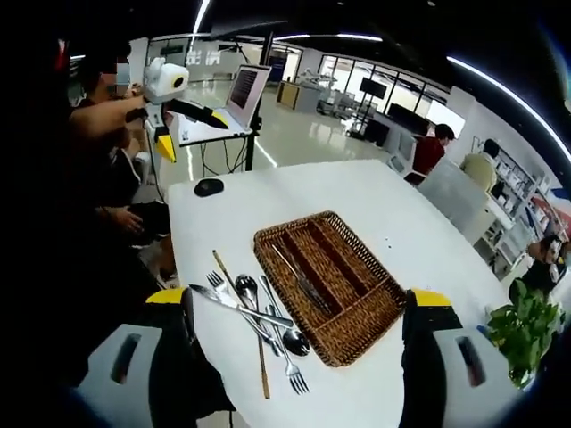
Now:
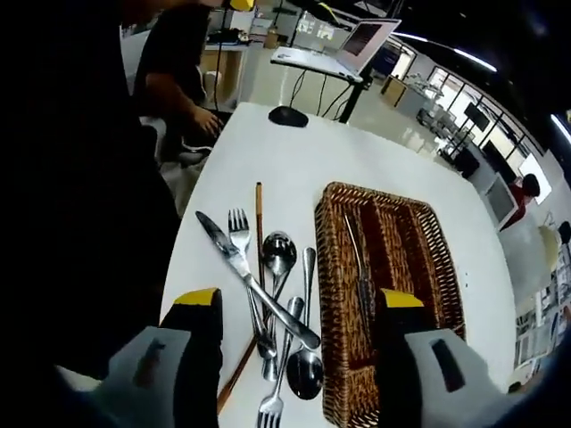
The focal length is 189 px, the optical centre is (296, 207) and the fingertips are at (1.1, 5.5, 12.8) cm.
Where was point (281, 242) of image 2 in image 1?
[244, 279]
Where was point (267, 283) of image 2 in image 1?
[249, 305]
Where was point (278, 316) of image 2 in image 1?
[264, 319]
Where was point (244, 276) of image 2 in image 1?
[235, 307]
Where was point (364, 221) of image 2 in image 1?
[287, 244]
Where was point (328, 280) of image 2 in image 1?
[279, 288]
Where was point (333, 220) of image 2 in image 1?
[266, 255]
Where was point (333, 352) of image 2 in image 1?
[302, 324]
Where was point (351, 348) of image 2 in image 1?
[313, 318]
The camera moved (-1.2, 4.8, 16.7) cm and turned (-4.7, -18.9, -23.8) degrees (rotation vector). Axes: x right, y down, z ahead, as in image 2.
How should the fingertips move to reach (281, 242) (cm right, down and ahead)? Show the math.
Same point in image 1: (244, 279)
Lens distortion: small
Corrected for the turn = (244, 279) rotated by (4.7, 18.9, 23.8) degrees = (287, 246)
Parallax in x = 287 - 281 = 6 px, too small to triangulate
Depth by eye ≈ 25.0 cm
Right of the camera = (x - centre x) × depth / focal length = (281 - 296) × 25.0 / 189 = -2.0 cm
Down from the camera = (y - centre y) × depth / focal length = (242 - 207) × 25.0 / 189 = 4.6 cm
Offset = (right, down, depth) - fingertips = (-2.0, 4.6, 25.0) - (1.1, 5.5, 12.8) = (-3.1, -0.9, 12.2) cm
Would the fingertips close on that exact spot? no
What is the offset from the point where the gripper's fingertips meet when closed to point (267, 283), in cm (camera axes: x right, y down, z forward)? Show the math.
Same point in image 1: (249, 305)
Lens distortion: too large to triangulate
Depth by eye ≈ 21.8 cm
Right of the camera ≈ -3.5 cm
Down from the camera ≈ 9.3 cm
Offset = (right, down, depth) - fingertips = (-3.5, 9.3, 21.8) - (1.1, 5.5, 12.8) = (-4.6, 3.8, 9.0) cm
Would the fingertips close on that exact spot? no
